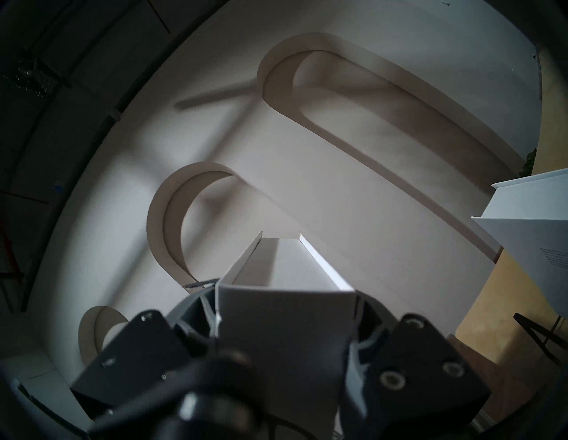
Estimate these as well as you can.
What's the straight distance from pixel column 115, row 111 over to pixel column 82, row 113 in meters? 1.64 m
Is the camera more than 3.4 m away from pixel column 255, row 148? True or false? false
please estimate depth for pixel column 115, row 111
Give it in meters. 1.53 m
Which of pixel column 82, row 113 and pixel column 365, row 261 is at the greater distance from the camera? pixel column 82, row 113
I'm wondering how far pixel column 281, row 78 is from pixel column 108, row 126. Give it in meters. 1.52 m
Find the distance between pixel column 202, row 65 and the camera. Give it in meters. 1.53 m
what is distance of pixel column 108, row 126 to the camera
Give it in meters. 1.61 m
